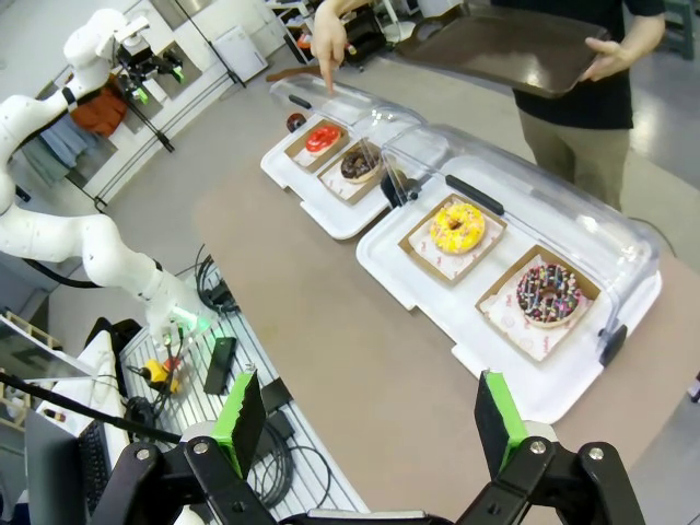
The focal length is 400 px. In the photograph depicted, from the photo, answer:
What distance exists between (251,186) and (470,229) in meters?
0.639

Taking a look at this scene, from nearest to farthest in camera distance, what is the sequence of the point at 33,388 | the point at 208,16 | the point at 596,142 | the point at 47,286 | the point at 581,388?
the point at 581,388
the point at 33,388
the point at 596,142
the point at 208,16
the point at 47,286

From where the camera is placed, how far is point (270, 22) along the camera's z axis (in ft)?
11.558

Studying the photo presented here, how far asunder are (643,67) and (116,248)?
279.3cm

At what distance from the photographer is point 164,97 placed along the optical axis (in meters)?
3.502

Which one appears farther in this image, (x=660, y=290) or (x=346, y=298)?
(x=346, y=298)

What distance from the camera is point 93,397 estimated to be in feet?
3.340

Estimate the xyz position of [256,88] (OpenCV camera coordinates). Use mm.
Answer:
(-916, -1784, 3505)

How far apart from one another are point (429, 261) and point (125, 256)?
686 mm

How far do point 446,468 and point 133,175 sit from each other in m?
4.319

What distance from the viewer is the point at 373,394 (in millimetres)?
591

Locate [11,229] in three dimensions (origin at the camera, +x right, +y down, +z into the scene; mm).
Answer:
(-753, -94, 644)

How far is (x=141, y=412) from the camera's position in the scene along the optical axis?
935 mm

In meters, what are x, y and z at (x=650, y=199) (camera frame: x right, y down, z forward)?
(1.323, -0.318, 1.380)

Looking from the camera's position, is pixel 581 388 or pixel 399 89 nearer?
pixel 581 388

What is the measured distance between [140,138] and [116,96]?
618 mm

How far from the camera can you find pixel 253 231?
0.928 metres

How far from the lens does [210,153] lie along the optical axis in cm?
316.2

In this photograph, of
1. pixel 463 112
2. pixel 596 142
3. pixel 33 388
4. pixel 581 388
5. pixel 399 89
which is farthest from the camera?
pixel 399 89

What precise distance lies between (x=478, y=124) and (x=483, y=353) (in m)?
1.855

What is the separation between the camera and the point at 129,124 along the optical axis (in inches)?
135.08

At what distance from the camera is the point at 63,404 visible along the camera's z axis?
1.703 feet

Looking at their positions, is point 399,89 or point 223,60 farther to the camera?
point 223,60
